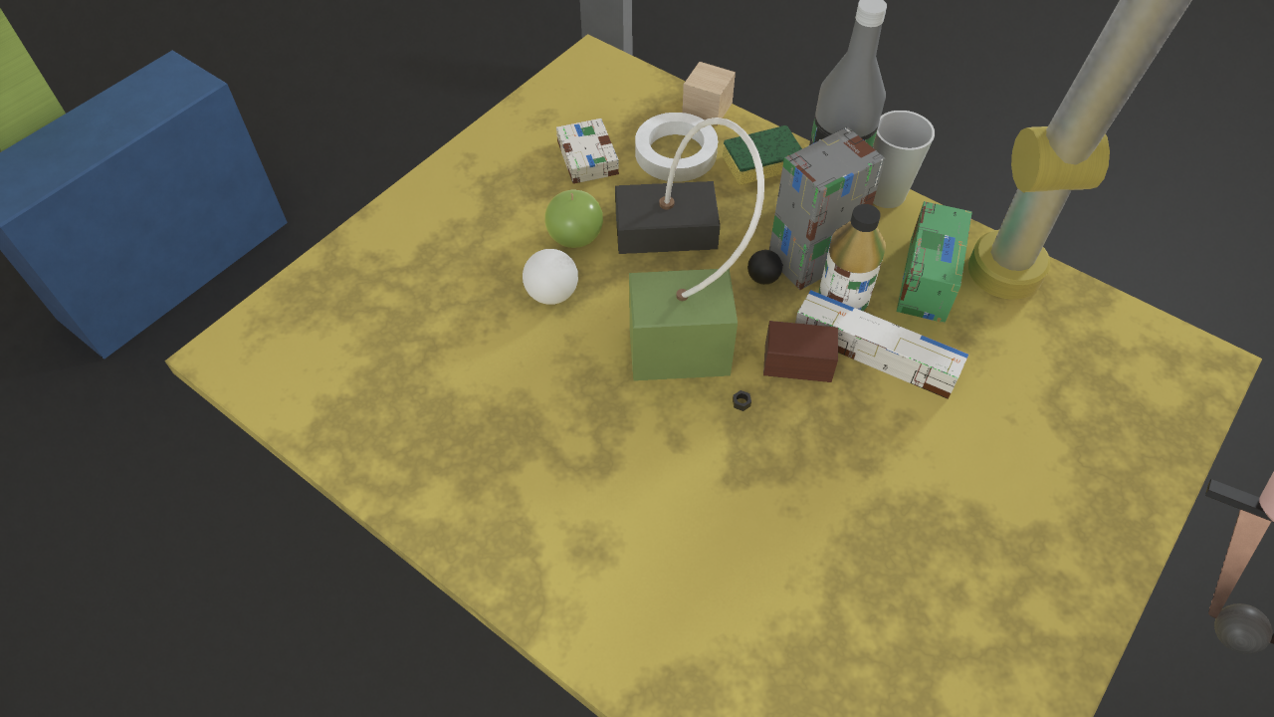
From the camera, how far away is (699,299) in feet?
3.38

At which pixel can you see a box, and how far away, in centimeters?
[886, 345], 107.0 centimeters

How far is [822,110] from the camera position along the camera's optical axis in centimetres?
110.8

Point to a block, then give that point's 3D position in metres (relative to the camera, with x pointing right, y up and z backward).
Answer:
[800, 352], at (0.183, 0.007, -1.059)

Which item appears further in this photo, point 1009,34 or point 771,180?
point 1009,34

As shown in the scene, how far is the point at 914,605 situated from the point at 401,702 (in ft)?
3.46

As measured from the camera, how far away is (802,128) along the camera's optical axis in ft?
8.26

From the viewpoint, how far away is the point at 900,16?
280.5 centimetres

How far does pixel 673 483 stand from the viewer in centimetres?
101.7

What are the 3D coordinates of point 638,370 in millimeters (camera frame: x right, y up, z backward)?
(2, -14, -1076)

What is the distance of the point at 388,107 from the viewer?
257.3cm

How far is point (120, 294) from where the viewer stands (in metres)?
2.03

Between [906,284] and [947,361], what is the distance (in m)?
0.11

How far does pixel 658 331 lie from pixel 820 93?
13.77 inches

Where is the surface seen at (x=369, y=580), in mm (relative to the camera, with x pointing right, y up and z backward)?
(-504, -417, -1787)

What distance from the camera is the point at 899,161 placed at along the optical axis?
1176 mm

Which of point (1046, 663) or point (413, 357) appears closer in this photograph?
point (1046, 663)

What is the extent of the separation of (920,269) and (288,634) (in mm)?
1299

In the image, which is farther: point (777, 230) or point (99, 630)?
point (99, 630)
